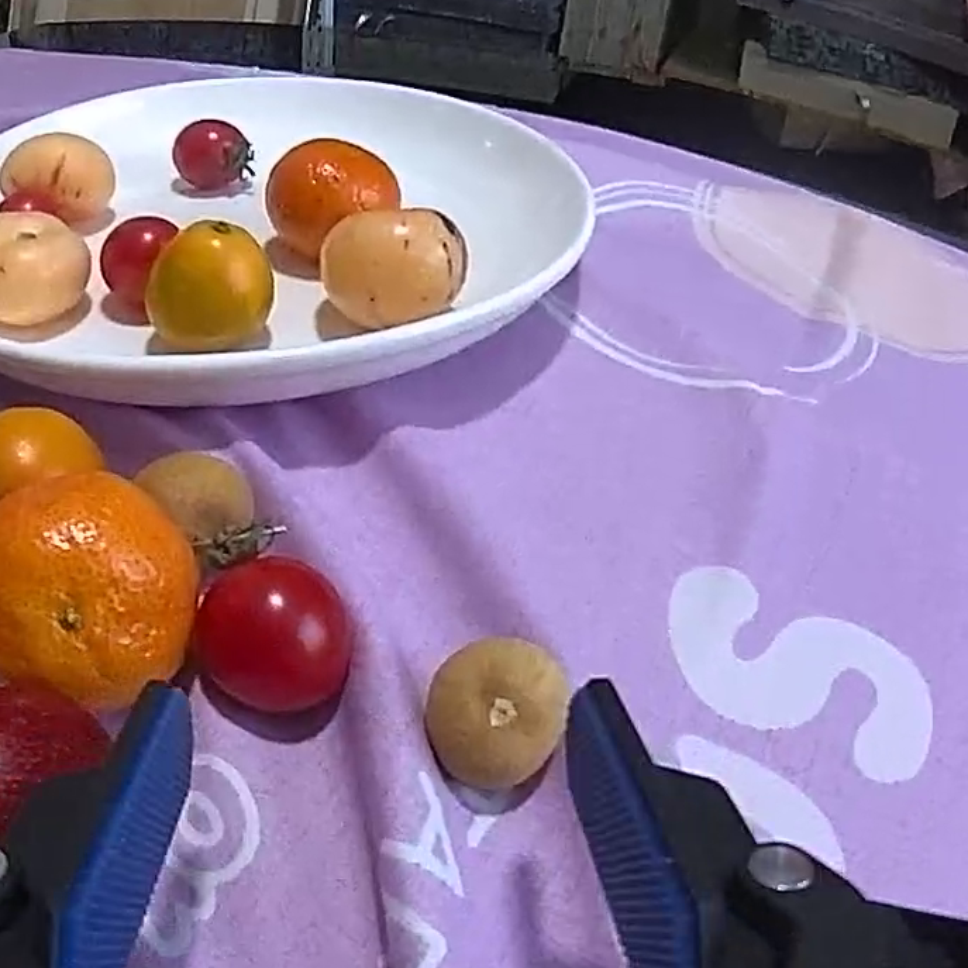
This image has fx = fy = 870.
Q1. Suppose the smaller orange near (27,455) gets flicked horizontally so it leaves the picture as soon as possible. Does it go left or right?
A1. left

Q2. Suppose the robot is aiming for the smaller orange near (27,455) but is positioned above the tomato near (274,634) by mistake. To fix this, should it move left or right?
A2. left

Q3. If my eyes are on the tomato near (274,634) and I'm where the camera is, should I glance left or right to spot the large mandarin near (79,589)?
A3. left

